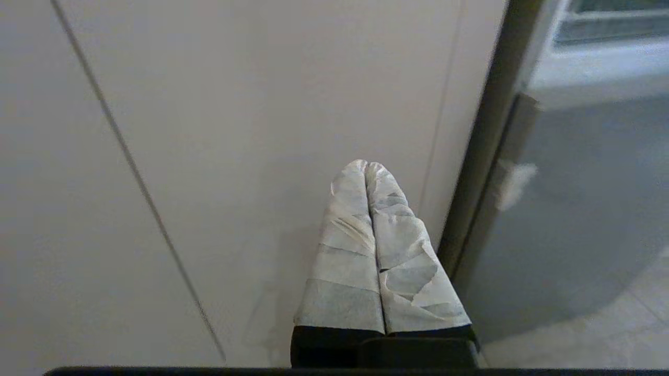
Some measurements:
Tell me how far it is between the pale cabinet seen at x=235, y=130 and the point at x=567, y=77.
48.3 centimeters
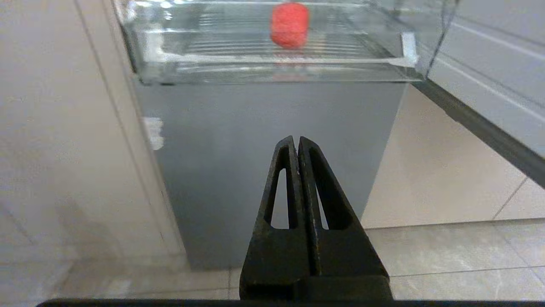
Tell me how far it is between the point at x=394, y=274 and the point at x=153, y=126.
99.7 centimeters
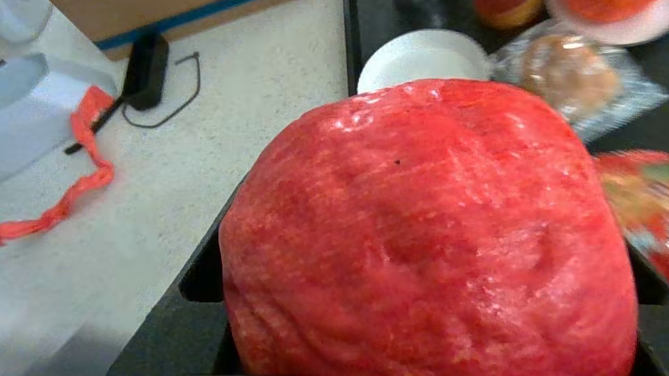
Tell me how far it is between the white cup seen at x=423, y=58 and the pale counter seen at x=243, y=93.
17.6 centimeters
